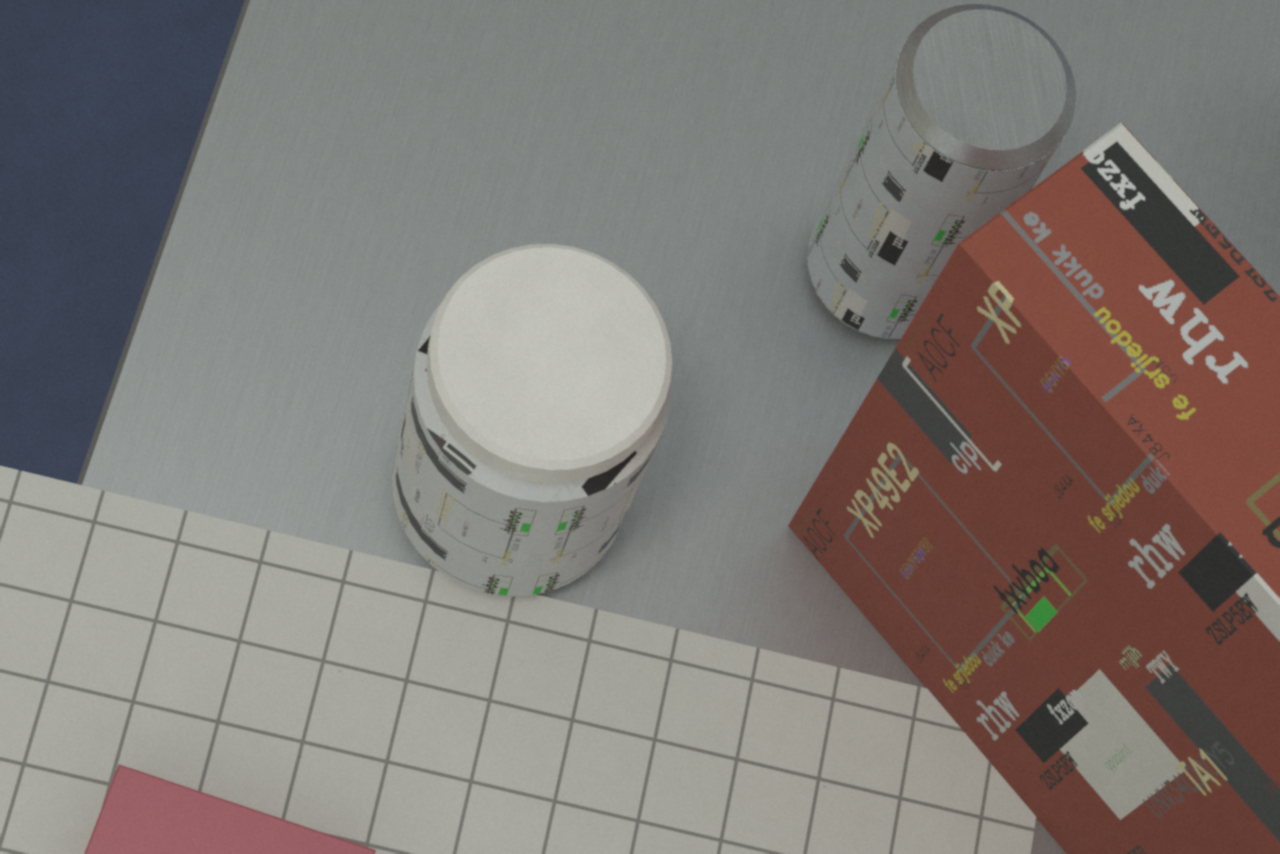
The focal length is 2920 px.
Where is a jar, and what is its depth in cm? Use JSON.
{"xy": [530, 418], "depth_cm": 79.4}
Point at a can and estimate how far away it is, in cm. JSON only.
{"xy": [938, 160], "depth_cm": 82.9}
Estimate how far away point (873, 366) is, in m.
0.942
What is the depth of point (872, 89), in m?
0.978
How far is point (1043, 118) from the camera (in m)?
0.829
